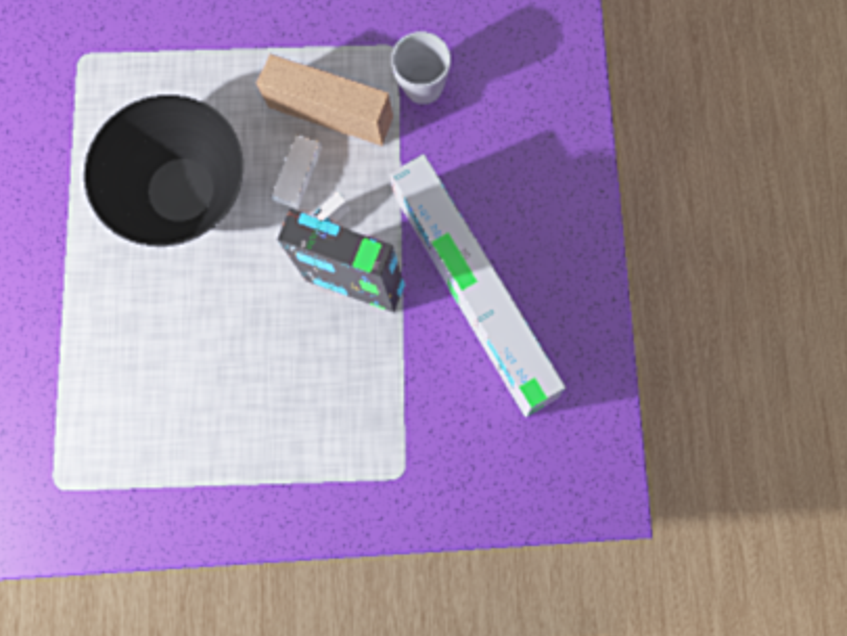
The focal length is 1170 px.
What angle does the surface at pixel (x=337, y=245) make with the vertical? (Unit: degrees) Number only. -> 89
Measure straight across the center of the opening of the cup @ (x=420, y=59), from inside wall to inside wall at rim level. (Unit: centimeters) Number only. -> 5.4
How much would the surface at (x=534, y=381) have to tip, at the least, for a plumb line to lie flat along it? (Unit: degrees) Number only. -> 90
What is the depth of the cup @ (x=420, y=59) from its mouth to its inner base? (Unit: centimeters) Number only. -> 6.9
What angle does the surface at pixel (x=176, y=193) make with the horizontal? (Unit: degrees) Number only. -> 0
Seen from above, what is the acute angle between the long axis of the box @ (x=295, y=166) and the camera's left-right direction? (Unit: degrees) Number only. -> 71
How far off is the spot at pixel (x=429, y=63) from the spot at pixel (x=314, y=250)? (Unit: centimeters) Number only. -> 29.7
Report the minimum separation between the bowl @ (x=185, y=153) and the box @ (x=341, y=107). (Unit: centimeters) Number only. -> 4.6
